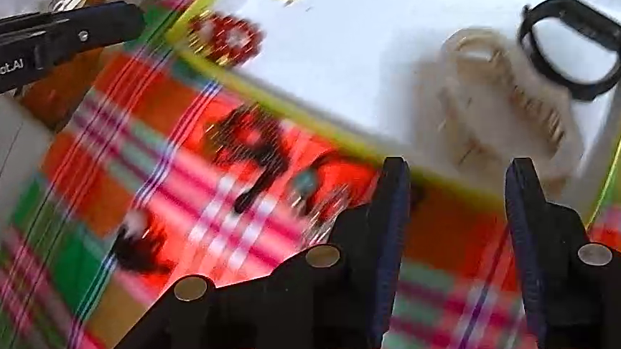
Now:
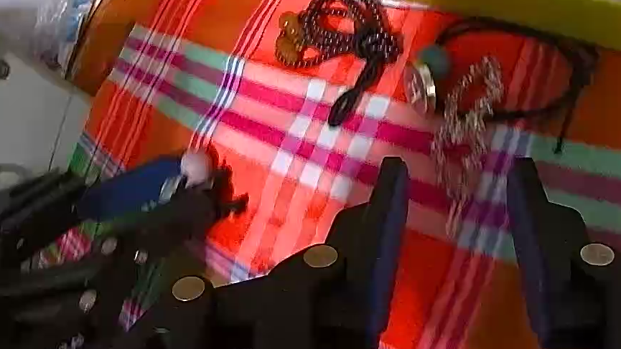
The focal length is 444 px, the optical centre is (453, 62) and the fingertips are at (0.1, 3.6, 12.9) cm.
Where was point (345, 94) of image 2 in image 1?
[246, 192]
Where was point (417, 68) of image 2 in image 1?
[294, 186]
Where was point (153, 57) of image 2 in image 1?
[106, 122]
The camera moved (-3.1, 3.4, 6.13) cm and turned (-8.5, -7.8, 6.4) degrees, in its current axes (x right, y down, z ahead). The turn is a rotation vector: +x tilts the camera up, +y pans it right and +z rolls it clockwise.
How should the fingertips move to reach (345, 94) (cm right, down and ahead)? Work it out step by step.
Same point in image 1: (246, 192)
Lens distortion: too large to triangulate
Depth by eye ≈ 17.0 cm
Right of the camera = (x - centre x) · depth / focal length = (345 - 453) · 17.0 / 444 = -4.1 cm
Down from the camera = (y - centre y) · depth / focal length = (94 - 62) · 17.0 / 444 = 1.2 cm
From the fingertips = (right, down, depth) - fingertips = (-4.1, 1.2, 17.0) - (0.1, 3.6, 12.9) = (-4.2, -2.4, 4.1) cm
Would the fingertips close on that exact spot? no
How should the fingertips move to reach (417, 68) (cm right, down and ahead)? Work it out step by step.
Same point in image 1: (294, 186)
Lens distortion: too large to triangulate
Depth by eye ≈ 15.5 cm
Right of the camera = (x - centre x) · depth / focal length = (417 - 453) · 15.5 / 444 = -1.3 cm
Down from the camera = (y - centre y) · depth / focal length = (68 - 62) · 15.5 / 444 = 0.2 cm
From the fingertips = (right, down, depth) - fingertips = (-1.3, 0.2, 15.5) - (0.1, 3.6, 12.9) = (-1.4, -3.4, 2.6) cm
Would the fingertips close on that exact spot? no
